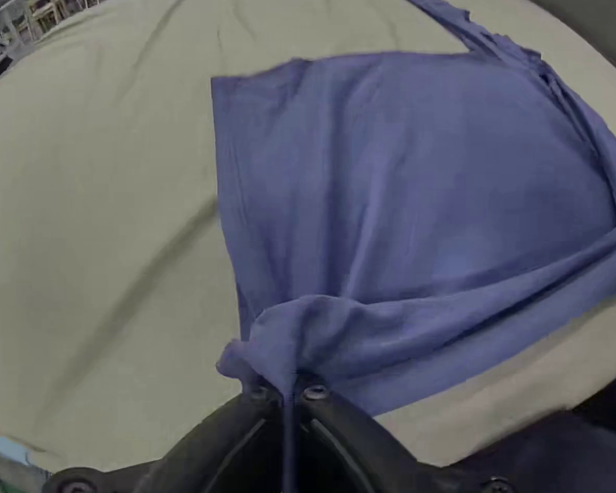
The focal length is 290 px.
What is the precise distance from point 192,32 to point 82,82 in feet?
0.68

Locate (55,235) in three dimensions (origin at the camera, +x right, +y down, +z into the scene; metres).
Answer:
(-0.239, -0.010, 0.212)

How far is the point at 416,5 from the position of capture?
444 mm

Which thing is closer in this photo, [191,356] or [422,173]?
[191,356]

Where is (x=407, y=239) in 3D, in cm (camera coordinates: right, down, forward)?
(6.9, -0.5, 19.9)

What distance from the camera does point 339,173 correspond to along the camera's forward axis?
22.5cm

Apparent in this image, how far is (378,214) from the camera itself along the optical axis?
20.8 centimetres

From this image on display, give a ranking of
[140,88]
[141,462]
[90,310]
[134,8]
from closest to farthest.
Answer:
[141,462] < [90,310] < [140,88] < [134,8]

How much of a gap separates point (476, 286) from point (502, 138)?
6.70 inches

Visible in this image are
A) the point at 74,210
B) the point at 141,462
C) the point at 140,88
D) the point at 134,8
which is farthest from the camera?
the point at 134,8

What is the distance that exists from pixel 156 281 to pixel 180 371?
6.8 cm

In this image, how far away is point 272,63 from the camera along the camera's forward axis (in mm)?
319

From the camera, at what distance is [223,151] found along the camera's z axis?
246 mm

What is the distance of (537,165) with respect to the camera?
23.0cm

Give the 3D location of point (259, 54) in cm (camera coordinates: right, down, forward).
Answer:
(-6.0, -25.4, 33.4)

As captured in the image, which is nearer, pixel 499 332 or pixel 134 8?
pixel 499 332

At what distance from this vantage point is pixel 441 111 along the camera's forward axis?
0.26 metres

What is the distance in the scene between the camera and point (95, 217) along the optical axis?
219mm

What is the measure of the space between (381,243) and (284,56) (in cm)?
28.3

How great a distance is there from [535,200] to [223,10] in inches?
23.42

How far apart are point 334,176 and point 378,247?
0.219 feet

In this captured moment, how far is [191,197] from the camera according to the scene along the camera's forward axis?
224 mm

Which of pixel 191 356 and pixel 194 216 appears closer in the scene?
pixel 191 356
